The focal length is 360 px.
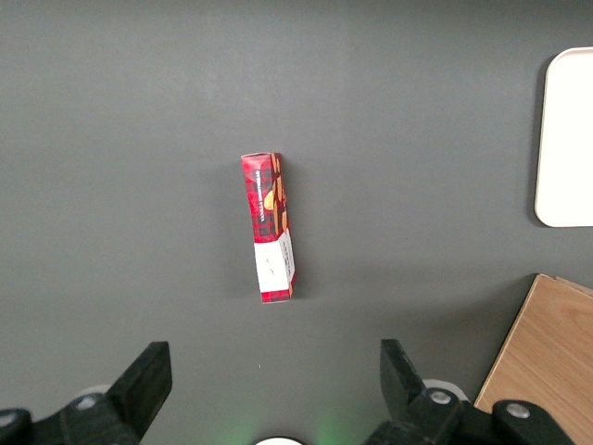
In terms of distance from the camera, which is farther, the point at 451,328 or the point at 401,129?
the point at 451,328

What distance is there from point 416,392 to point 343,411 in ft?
2.026

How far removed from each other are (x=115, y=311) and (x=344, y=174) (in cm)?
47.2

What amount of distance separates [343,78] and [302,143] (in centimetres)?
11.7

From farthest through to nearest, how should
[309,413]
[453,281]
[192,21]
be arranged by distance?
[309,413] → [453,281] → [192,21]

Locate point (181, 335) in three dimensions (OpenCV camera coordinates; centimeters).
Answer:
(-21.2, 19.4, 64.4)

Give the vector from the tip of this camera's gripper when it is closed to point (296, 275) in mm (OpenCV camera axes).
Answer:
(8, 30, 452)

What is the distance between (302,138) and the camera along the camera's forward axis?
57.5 centimetres

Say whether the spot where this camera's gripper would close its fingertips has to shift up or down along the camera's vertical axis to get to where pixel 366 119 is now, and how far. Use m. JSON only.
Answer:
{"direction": "up", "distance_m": 0.223}

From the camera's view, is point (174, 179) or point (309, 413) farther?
point (309, 413)

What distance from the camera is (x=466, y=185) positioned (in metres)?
0.576

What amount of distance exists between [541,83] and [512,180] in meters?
0.148

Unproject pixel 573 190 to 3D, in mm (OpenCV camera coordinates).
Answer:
(434, -58, 566)

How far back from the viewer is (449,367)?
63.1 cm

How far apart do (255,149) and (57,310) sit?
46.4 cm

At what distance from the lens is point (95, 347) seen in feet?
2.156

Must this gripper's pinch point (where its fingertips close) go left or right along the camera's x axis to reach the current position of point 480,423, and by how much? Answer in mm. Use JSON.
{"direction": "right", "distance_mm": 62}

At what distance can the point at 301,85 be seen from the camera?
561 mm

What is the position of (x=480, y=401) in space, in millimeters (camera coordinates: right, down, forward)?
(316, 304, 621)

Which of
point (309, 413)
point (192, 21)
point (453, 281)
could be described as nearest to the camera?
point (192, 21)

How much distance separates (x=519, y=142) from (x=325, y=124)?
30.5 cm

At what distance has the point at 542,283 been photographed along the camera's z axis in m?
0.566

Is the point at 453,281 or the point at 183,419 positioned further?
the point at 183,419

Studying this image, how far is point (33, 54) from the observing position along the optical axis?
568 mm

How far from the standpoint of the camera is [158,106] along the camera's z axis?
22.67 inches

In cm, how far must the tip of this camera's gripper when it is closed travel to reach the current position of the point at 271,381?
54.1

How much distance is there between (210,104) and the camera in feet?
1.875
